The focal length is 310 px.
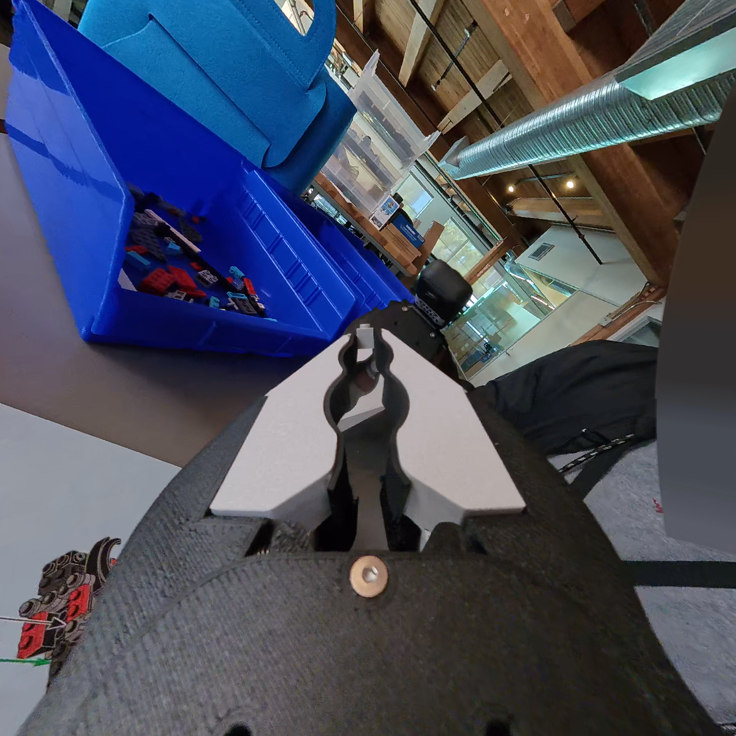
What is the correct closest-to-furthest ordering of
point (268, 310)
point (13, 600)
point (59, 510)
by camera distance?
point (13, 600) → point (59, 510) → point (268, 310)

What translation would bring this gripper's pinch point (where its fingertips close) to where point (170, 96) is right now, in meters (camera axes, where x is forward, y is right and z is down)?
(0.274, -0.274, -0.359)

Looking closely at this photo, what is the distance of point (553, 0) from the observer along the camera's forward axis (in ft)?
8.641

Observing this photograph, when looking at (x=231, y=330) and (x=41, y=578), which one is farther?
(x=231, y=330)

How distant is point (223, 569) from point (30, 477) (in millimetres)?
145

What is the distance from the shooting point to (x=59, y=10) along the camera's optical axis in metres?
2.720

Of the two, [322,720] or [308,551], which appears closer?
[322,720]

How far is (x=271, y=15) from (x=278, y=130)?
119 millimetres

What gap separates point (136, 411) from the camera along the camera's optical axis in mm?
185

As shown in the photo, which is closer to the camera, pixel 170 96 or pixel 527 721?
pixel 527 721

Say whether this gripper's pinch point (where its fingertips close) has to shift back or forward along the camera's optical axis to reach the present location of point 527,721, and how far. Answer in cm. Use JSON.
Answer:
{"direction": "back", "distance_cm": 11.5}

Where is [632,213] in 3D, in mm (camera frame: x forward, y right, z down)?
(3414, 2927, -1710)

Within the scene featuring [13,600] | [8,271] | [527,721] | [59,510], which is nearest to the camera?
[527,721]

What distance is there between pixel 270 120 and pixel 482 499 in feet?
1.875

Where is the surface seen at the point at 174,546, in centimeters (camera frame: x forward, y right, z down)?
(5.8, -3.6, 3.4)

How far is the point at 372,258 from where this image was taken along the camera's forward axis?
0.806 metres

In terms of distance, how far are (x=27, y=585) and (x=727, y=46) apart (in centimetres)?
242.6

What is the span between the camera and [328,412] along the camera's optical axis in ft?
0.294

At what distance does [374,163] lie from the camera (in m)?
1.515

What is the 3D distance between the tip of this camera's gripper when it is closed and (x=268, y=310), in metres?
0.259

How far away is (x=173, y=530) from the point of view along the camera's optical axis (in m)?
0.060

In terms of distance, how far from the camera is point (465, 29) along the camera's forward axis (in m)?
3.872

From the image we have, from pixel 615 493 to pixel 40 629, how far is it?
0.420 metres

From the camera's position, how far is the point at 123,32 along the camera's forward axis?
39.9cm

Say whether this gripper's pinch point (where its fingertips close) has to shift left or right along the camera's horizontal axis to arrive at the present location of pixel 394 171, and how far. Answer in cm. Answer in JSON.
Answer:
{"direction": "right", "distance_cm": 13.2}

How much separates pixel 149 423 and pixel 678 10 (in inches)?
112.43

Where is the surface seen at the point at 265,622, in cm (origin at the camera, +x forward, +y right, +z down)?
(4.5, -1.5, 3.7)
